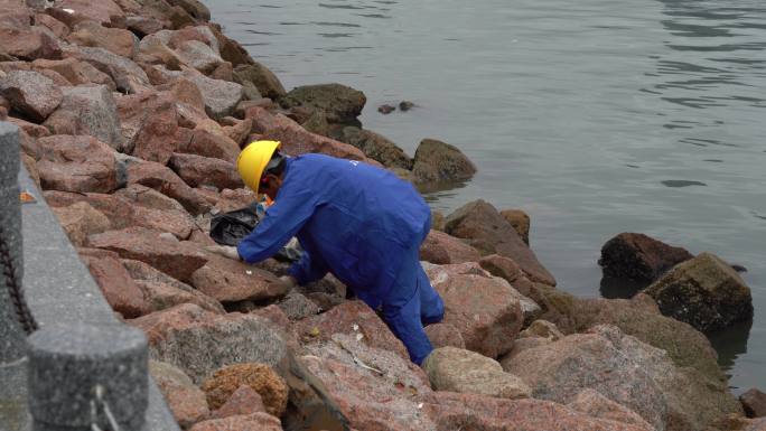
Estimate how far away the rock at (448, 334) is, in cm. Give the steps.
Opposite edges: (425, 327), (465, 348)
True size: about 28.5 cm
Size in pixels = sqrt((465 - 425)^2 + (348 - 327)^2) = 45 px
Focal length: about 1220 px
Distance from the camera = focal length * true size / size in pixels = 1220 * 28.5 / 45 = 772.7 cm
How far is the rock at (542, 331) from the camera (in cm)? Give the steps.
Opposite edges: (521, 332), (564, 335)
True size: about 32.8 cm
Size in pixels = sqrt((564 - 521)^2 + (335 - 332)^2) = 43 px
Distance from the camera = focal length * true size / size in pixels = 1220 * 32.8 / 43 = 930.6 cm
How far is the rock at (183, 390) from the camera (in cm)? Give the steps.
Opposite edges: (152, 359), (189, 426)
True size: about 27.9 cm
Size in pixels = sqrt((189 - 152)^2 + (426 - 359)^2) = 77 px
Distance from the camera = focal length * true size / size in pixels = 1220 * 27.9 / 77 = 442.1 cm
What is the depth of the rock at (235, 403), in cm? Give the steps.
Opposite edges: (211, 415), (266, 409)
True size: about 20.2 cm
Size in pixels = sqrt((266 - 211)^2 + (415 - 409)^2) = 55 px
Distance from the camera = focal length * true size / size in pixels = 1220 * 20.2 / 55 = 448.1 cm
